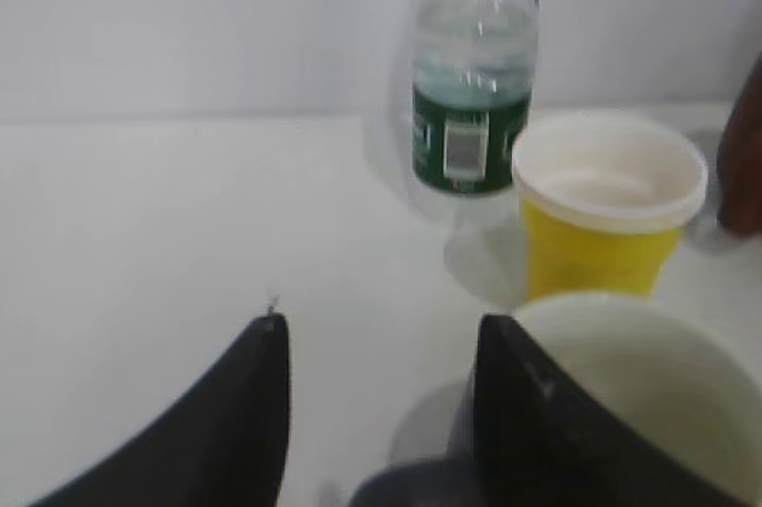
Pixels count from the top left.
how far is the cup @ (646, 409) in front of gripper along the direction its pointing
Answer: 8.1 centimetres
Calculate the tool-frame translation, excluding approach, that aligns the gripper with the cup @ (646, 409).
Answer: Right by 8.5 centimetres / down by 7.0 centimetres
